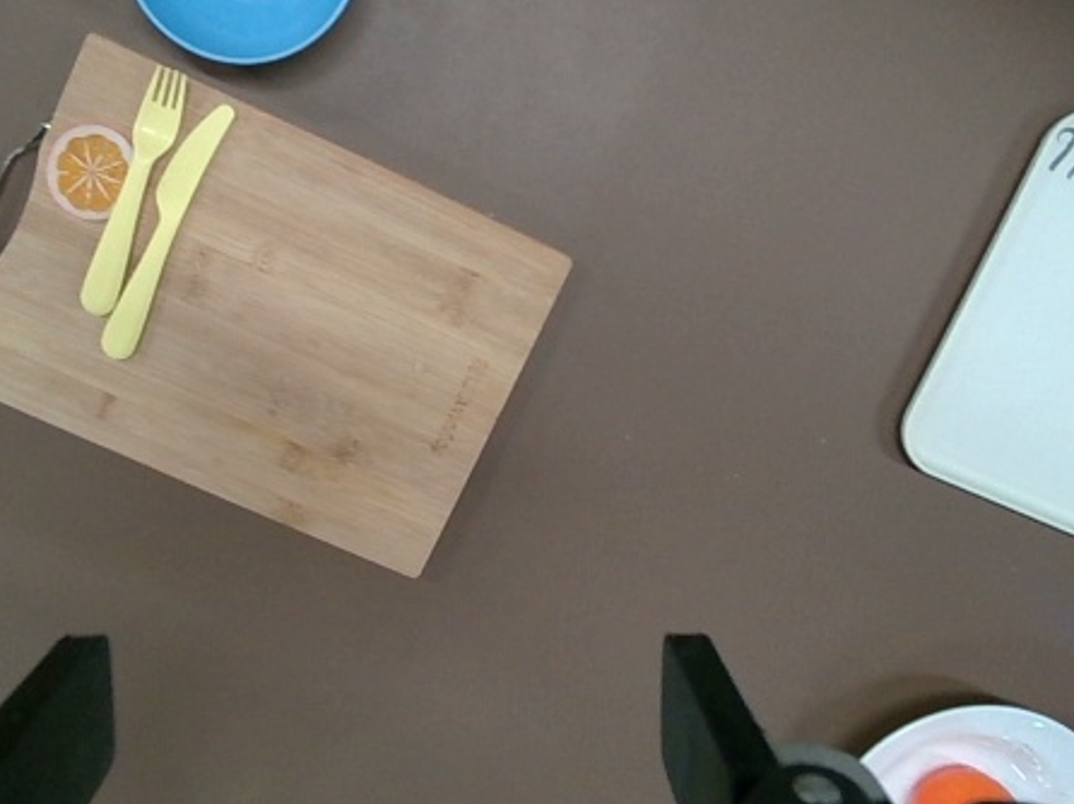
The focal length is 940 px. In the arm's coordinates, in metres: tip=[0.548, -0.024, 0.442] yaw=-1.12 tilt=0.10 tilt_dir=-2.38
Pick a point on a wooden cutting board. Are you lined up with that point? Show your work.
Wooden cutting board: at (321, 374)
Where the gripper would land: (410, 273)
Gap right in the image ≈ -0.059 m
Gap up in the image ≈ -0.064 m
Image right, in the arm's axes = (cos(yaw), sin(yaw)) = (cos(-1.12), sin(-1.12)) = (0.436, -0.900)
Image up, in the arm's axes = (-sin(yaw), cos(yaw)) = (0.900, 0.436)
Move = gap right * image right + gap up * image up = -0.059 * (0.436, -0.900) + (-0.064) * (0.900, 0.436) = (-0.083, 0.025) m
Goal = tip + move = (0.548, -0.024) + (-0.083, 0.025) = (0.465, 0.001) m
Length of the move = sqrt((-0.083)^2 + 0.025^2) = 0.087 m
Lined up (within 0.02 m)? 0.087 >= 0.02, so no
